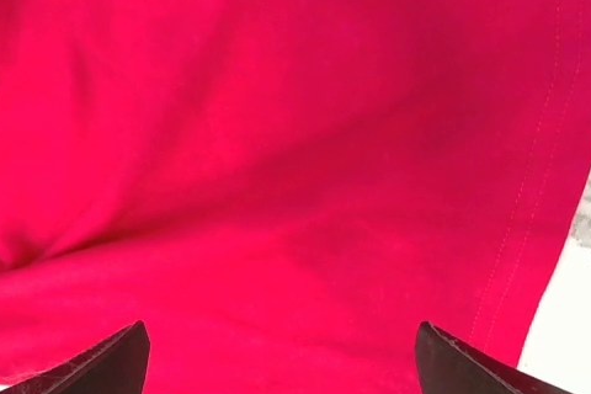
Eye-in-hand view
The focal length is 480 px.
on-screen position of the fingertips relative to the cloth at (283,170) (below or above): below
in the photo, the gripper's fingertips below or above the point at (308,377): above
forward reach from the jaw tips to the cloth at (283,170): 7.5 cm
